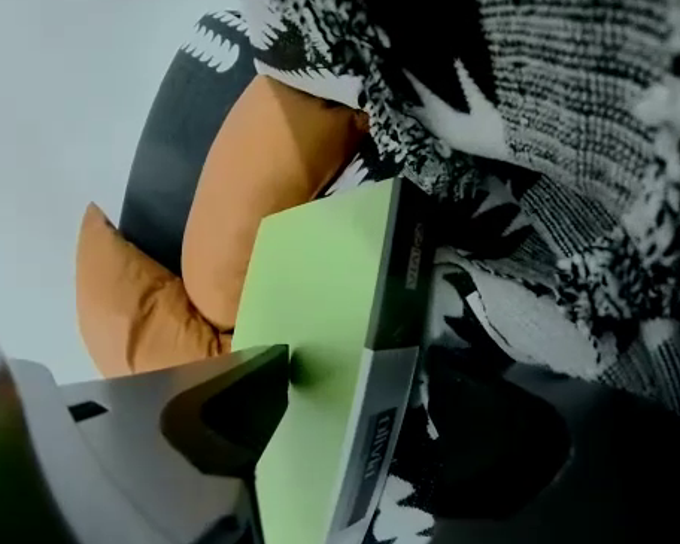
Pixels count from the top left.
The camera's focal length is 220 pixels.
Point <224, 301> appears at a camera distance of 27.4 cm.
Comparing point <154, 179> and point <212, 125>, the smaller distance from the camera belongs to point <212, 125>.
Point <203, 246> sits 25.6 cm from the camera.
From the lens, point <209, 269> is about 26.0 cm away.
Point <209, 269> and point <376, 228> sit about 24.1 cm from each other.
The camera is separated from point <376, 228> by 9.6 cm.
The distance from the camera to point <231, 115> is 21.0 cm.
